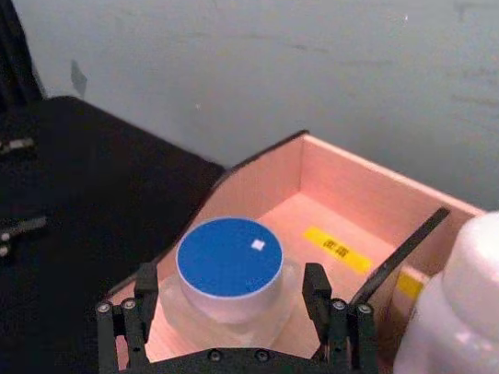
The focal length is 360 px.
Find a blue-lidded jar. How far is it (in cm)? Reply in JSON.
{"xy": [230, 271], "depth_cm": 14.9}
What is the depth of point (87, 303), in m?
0.327
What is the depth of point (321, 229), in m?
0.265
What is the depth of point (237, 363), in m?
0.102
